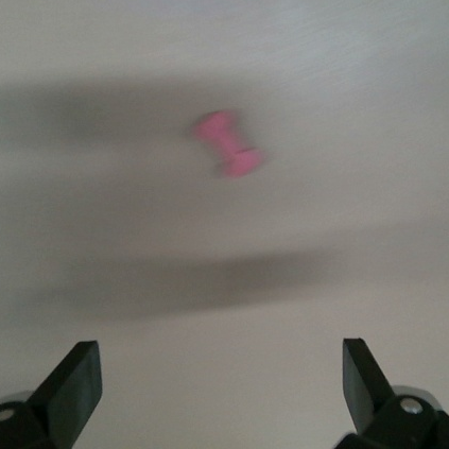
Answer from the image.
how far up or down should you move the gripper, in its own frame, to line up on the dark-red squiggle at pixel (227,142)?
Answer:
It's 8.1 centimetres up.
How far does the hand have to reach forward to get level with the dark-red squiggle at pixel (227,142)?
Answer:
5.0 centimetres more.
